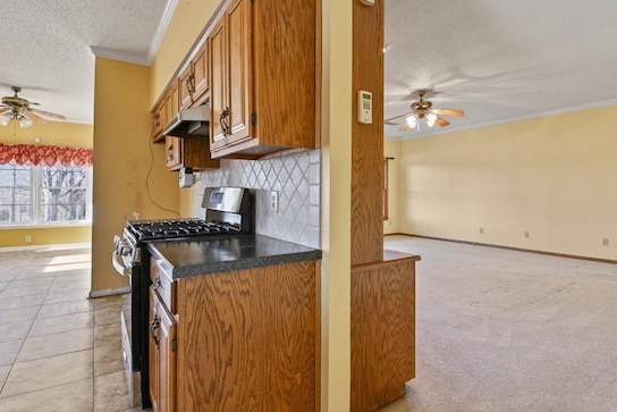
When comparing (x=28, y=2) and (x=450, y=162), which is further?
(x=450, y=162)

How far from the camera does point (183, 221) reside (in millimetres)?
2858

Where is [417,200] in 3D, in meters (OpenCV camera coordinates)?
(2.80, -0.15, 8.34)

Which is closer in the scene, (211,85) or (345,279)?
(345,279)

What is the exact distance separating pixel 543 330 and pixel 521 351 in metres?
0.53

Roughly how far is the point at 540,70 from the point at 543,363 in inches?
138

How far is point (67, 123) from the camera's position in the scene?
7.06 metres

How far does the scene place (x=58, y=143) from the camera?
694 cm

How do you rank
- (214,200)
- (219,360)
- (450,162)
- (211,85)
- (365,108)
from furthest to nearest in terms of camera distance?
(450,162)
(214,200)
(211,85)
(365,108)
(219,360)

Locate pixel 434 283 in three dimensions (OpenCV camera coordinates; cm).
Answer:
(160, 97, 413)

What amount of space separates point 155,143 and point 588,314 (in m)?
5.01

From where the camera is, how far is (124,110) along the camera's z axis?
4061 millimetres

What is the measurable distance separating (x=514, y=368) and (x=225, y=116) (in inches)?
92.3

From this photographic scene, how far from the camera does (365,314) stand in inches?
65.2

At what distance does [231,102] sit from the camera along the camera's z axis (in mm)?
1657

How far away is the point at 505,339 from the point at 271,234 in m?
2.01

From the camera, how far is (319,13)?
4.90 feet

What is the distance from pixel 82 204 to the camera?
7.33 metres

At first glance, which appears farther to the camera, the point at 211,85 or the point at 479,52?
the point at 479,52

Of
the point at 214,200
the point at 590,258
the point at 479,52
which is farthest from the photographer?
the point at 590,258

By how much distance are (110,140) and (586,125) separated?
7.13 meters

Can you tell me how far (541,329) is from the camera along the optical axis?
2.67 meters

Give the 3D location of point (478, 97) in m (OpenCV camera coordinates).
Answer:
(2.69, -1.72, 5.10)
